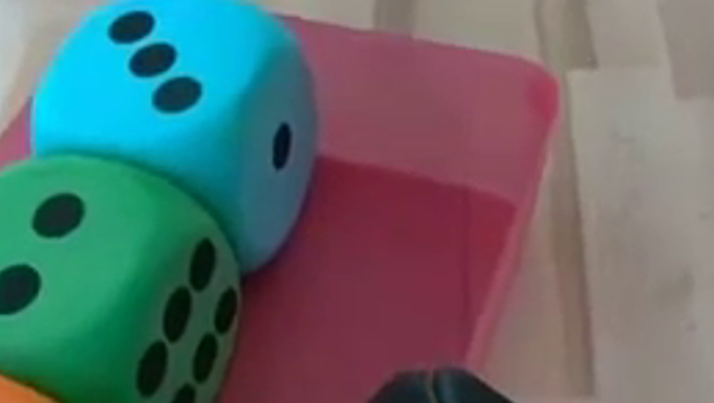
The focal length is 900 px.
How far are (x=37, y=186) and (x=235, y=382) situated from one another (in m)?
0.10

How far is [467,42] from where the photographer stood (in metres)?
0.41

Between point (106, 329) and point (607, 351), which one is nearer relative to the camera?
point (106, 329)

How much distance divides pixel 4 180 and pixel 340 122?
15.1 cm

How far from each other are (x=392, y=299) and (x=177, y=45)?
0.12 metres

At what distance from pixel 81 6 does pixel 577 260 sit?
286 mm

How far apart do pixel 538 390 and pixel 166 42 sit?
0.18 m

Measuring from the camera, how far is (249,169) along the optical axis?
12.05 inches

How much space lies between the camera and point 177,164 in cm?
28.7

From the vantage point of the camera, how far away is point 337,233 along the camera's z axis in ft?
1.16

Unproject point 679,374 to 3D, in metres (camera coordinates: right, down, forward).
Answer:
(0.110, 0.059, 0.303)

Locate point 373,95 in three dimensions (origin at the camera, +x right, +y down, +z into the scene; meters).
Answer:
(0.007, -0.046, 0.397)

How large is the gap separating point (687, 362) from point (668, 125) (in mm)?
108

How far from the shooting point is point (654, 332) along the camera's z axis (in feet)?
1.03

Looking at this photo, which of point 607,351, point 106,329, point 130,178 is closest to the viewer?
point 106,329

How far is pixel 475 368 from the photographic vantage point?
1.023 ft

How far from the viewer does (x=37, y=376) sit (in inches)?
9.61

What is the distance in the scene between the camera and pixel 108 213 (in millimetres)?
271

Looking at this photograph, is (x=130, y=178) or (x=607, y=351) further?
(x=607, y=351)

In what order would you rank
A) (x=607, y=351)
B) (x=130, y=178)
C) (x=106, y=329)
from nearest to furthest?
(x=106, y=329) → (x=130, y=178) → (x=607, y=351)

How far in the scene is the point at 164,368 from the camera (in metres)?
0.27

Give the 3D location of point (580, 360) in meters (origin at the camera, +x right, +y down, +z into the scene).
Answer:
(0.078, 0.056, 0.311)

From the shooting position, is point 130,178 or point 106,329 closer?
point 106,329
